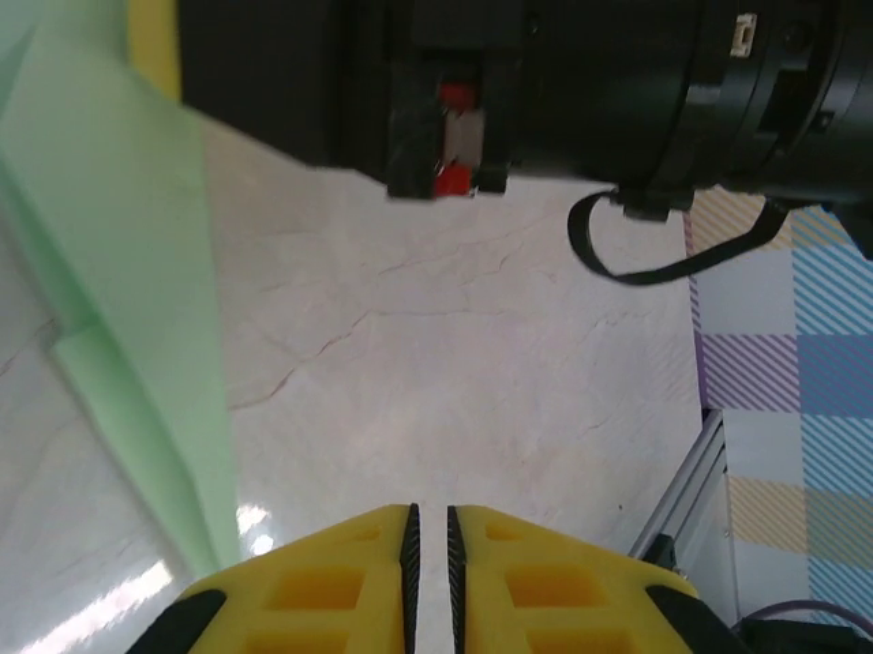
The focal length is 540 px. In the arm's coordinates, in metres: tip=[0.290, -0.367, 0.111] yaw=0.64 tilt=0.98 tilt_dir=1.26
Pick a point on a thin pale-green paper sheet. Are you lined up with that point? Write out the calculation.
Thin pale-green paper sheet: pixel (101, 157)
Going straight down, the gripper lands at: (184, 464)
Error right in the picture ≈ -0.024 m
Error up in the picture ≈ 0.082 m
Picture right, in the arm's axes = (cos(yaw), sin(yaw)) = (cos(0.64), sin(0.64)) = (0.802, 0.597)
Picture up, in the arm's axes = (-sin(yaw), cos(yaw)) = (-0.597, 0.802)
Move = error right × picture right + error up × picture up = -0.024 × (0.802, 0.597) + 0.082 × (-0.597, 0.802) = (-0.068, 0.051) m
New position = tip + move = (0.290, -0.367) + (-0.068, 0.051) = (0.222, -0.316) m
Length of the move = √((-0.068)² + 0.051²) = 0.085 m
Lined up (within 0.02 m)? 0.085 ≥ 0.02, so no
